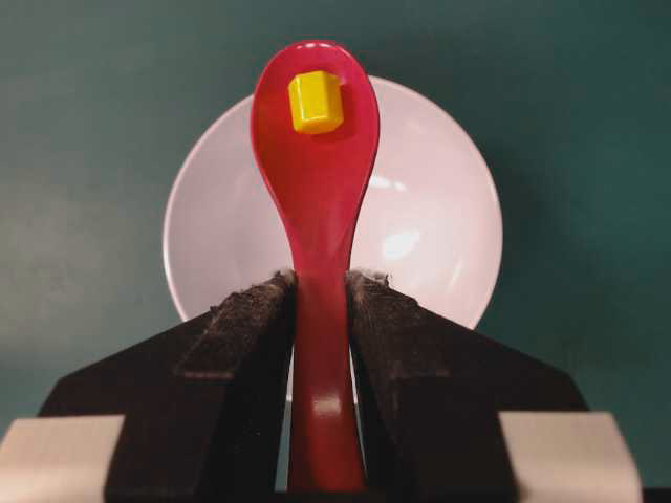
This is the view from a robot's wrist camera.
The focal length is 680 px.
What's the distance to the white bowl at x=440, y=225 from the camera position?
34.5 cm
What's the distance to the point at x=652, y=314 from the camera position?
35.4 cm
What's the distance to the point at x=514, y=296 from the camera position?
36.3 cm
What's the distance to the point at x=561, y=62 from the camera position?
38.5 cm
